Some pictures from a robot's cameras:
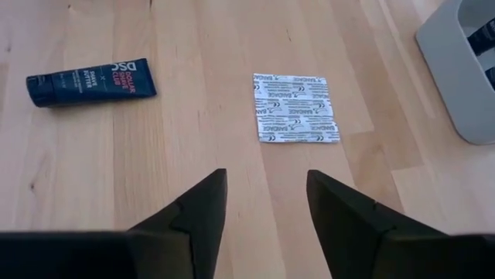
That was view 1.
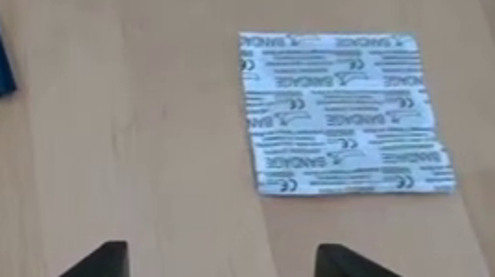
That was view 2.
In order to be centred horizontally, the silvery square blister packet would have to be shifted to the left.
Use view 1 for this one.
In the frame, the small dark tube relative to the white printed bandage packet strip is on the left.
